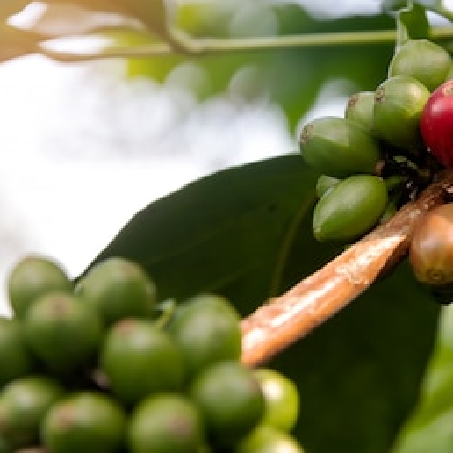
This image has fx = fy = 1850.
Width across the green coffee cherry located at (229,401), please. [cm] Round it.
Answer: About 1 centimetre
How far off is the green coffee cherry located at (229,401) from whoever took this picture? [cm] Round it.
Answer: About 26 centimetres
